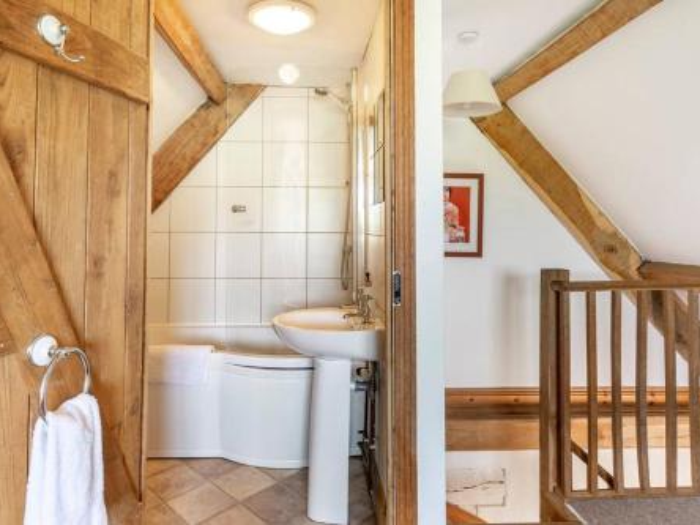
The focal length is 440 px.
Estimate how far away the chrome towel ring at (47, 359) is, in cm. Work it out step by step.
Endpoints: (43, 334), (43, 419)
True span ≈ 17.6 cm
Apparent span = 419 - 334 = 85 px
Depth = focal length × true span / apparent span = 440 × 17.6 / 85 = 91.1 cm
